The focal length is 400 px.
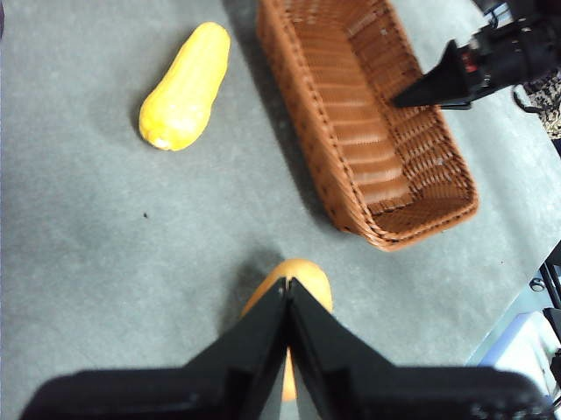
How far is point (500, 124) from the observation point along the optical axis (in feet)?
2.234

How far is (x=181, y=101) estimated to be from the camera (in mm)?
284

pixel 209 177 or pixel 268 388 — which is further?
pixel 209 177

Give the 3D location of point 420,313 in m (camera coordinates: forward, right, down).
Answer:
(0.403, 0.134, 0.104)

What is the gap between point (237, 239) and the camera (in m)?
0.313

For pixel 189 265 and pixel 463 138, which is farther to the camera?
pixel 463 138

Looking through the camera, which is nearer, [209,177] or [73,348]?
[73,348]

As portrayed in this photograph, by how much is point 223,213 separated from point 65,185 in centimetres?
11.1

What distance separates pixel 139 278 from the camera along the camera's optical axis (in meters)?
0.263

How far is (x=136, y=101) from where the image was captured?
0.308 m

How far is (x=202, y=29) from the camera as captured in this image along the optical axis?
1.076ft

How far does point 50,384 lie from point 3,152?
0.242m

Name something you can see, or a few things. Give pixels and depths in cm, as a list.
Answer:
- potato (305, 273): 27.6 cm
- basket (368, 114): 45.4 cm
- corn (186, 86): 29.1 cm

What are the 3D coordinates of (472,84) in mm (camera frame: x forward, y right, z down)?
(354, 164, -112)

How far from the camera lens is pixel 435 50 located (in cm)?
63.3

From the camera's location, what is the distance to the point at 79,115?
10.98 inches

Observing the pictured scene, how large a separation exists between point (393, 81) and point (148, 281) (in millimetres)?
341

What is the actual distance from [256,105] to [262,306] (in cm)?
29.8
